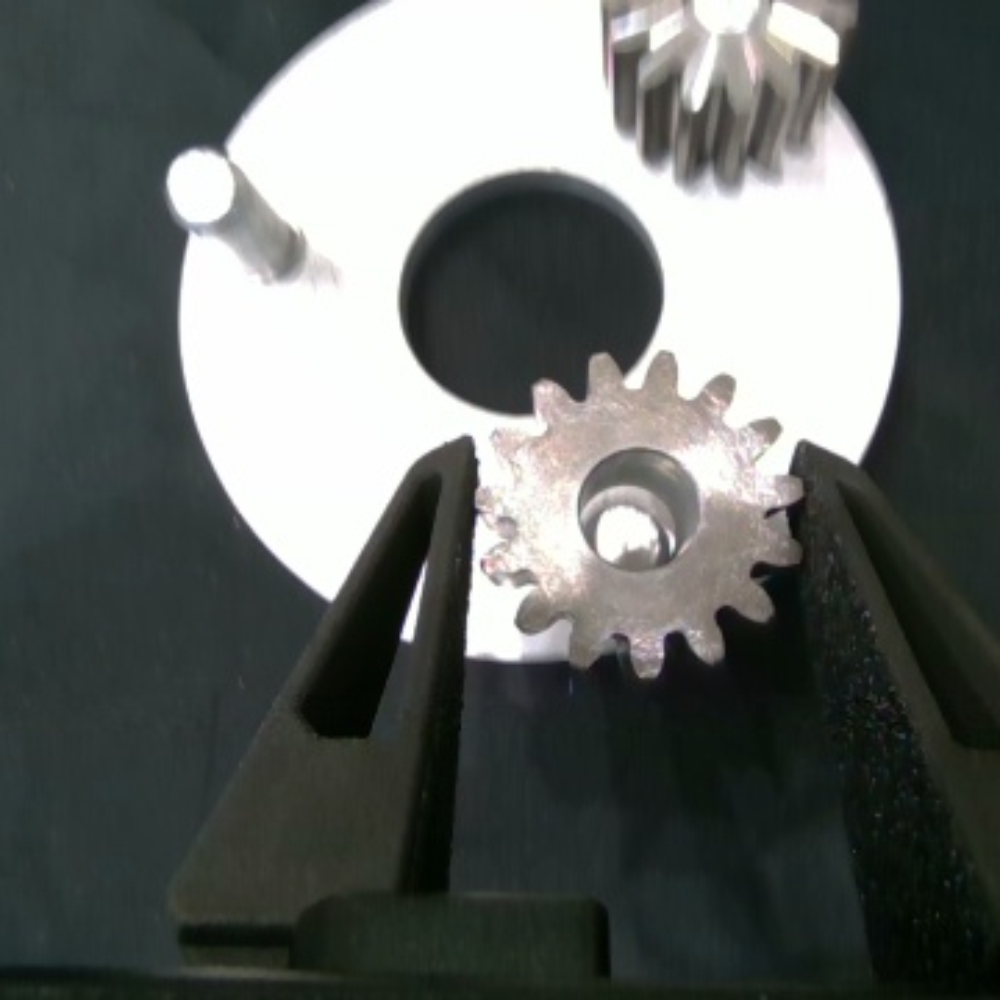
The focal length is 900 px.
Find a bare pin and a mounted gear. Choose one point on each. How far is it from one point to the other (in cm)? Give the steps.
Bare pin: at (209, 204), depth ≈ 15.1 cm
Mounted gear: at (723, 81), depth ≈ 14.8 cm
Difference across the image ≈ 8.8 cm
Depth difference = 15.1 - 14.8 = 0.3 cm
Total distance = √(difference across the image² + depth difference²) = √(8.8² + 0.3²) = 8.8 cm
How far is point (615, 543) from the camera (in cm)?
12.7
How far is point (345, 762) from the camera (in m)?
0.073
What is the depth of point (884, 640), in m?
0.088
